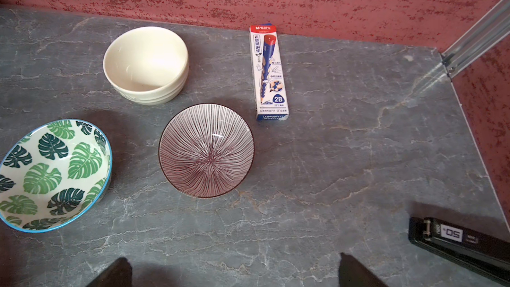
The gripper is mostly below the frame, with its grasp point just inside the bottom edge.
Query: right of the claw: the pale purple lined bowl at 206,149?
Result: No
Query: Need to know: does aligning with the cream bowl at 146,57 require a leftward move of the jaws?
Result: Yes
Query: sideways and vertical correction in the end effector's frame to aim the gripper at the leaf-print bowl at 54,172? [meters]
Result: 0.233m left, 0.065m down
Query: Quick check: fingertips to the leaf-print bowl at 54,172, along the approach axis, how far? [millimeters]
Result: 173mm
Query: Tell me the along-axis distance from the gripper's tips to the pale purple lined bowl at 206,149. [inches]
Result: 8.2in
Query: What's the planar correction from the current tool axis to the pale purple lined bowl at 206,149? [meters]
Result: 0.037m left, 0.051m down
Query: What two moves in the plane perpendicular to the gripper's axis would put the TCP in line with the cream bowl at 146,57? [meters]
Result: 0.136m left, 0.053m up
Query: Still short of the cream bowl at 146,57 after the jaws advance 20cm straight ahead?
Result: Yes
